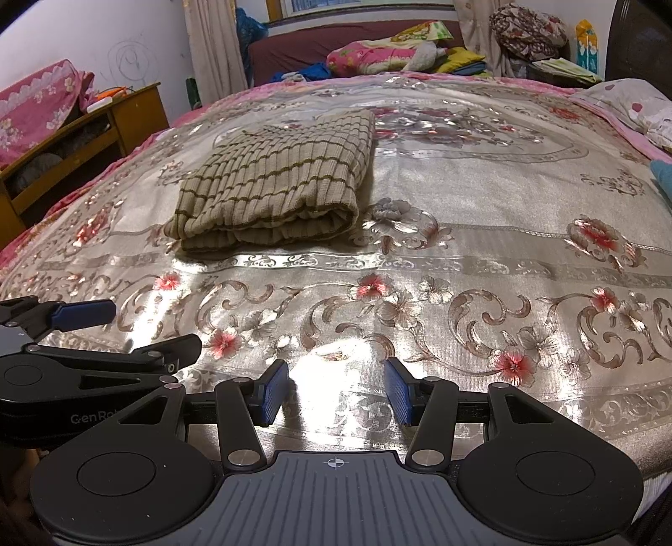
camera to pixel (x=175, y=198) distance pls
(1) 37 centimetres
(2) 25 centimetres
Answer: (1)
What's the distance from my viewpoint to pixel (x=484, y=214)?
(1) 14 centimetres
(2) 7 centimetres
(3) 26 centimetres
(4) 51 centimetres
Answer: (3)
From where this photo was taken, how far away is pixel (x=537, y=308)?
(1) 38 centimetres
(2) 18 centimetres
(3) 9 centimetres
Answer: (2)
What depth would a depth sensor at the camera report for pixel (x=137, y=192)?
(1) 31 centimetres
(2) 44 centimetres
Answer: (2)
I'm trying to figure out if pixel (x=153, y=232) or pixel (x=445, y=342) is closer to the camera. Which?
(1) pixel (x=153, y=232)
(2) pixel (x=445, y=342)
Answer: (2)
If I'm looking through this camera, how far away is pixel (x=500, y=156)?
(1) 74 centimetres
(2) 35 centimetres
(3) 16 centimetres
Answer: (2)
